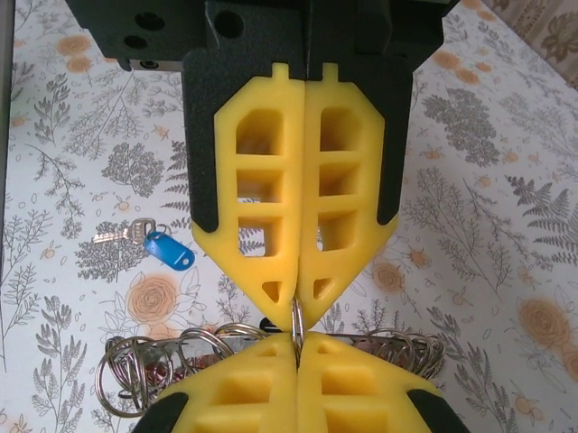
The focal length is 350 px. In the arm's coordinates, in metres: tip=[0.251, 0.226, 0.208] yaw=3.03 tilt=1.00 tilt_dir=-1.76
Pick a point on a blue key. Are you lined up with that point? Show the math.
Blue key: pixel (161, 245)
Spot straight below the gripper: (264, 404)
Error right in the image ~ -0.092 m
Error up in the image ~ 0.123 m
Image right, in the arm's axes = (cos(yaw), sin(yaw)) = (cos(3.03), sin(3.03)) = (-0.994, 0.111)
Image up, in the arm's axes = (-sin(yaw), cos(yaw)) = (-0.111, -0.994)
Move = error right * image right + error up * image up = -0.092 * (-0.994, 0.111) + 0.123 * (-0.111, -0.994) = (0.078, -0.132) m
Target = tip + move = (0.251, 0.226) + (0.078, -0.132) = (0.329, 0.094) m
Distance to move = sqrt(0.078**2 + (-0.132)**2) = 0.153 m
Lined up (within 0.02 m)? 0.153 >= 0.02, so no
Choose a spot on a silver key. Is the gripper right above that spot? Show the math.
Silver key: pixel (137, 232)
Spot straight below the gripper: (264, 404)
Error right in the image ~ -0.117 m
Error up in the image ~ 0.139 m
Image right, in the arm's axes = (cos(yaw), sin(yaw)) = (cos(3.03), sin(3.03)) = (-0.994, 0.111)
Image up, in the arm's axes = (-sin(yaw), cos(yaw)) = (-0.111, -0.994)
Move = error right * image right + error up * image up = -0.117 * (-0.994, 0.111) + 0.139 * (-0.111, -0.994) = (0.101, -0.151) m
Target = tip + move = (0.251, 0.226) + (0.101, -0.151) = (0.352, 0.075) m
Distance to move = sqrt(0.101**2 + (-0.151)**2) = 0.182 m
Lined up (within 0.02 m)? 0.182 >= 0.02, so no
